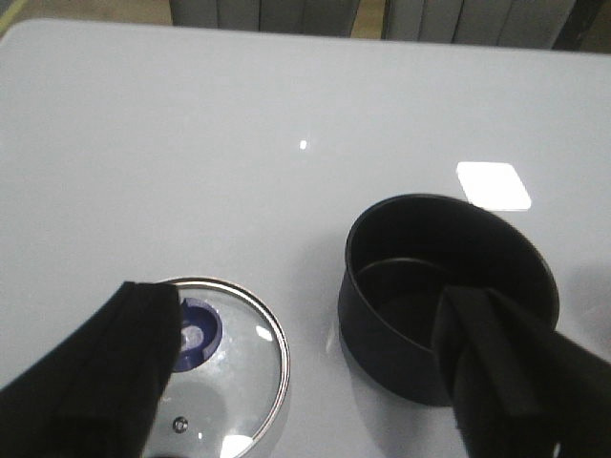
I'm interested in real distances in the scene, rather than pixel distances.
the spot at pixel (448,426) distance from the spot at pixel (31,130) - 56.6cm
the spot at pixel (31,130) or the spot at pixel (374,303) farther away - the spot at pixel (31,130)
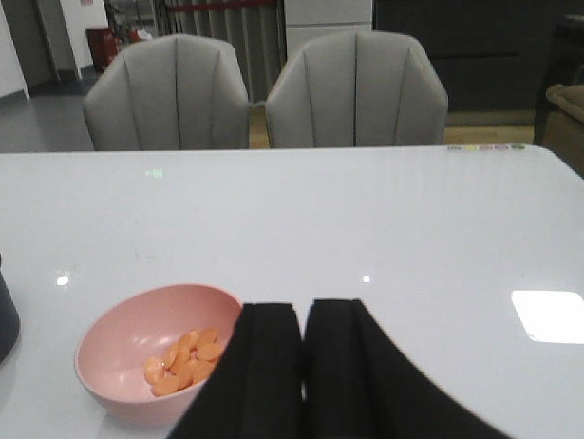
the spot at pixel (519,376) distance from the spot at pixel (263,193) - 45.1cm
the spot at pixel (519,376) or the spot at pixel (564,185) farther away - the spot at pixel (564,185)
